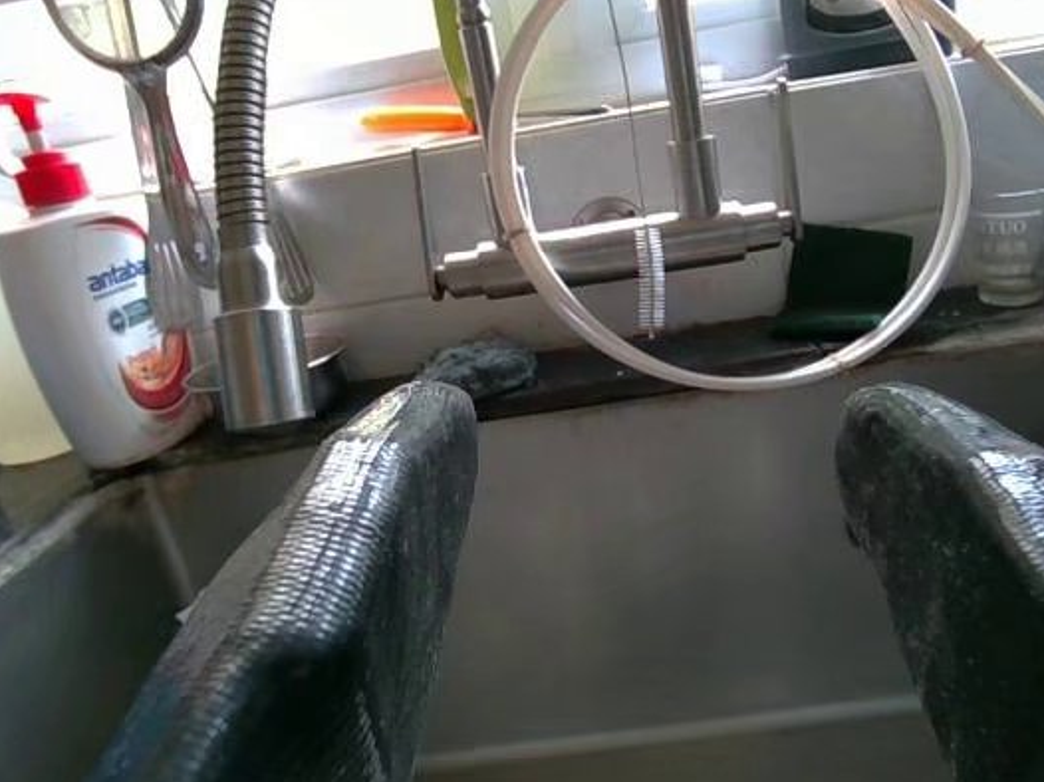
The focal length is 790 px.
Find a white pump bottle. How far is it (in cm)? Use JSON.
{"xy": [102, 330], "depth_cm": 40.2}
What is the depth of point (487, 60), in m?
0.386
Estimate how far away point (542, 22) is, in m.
0.378
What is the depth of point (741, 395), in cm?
41.0
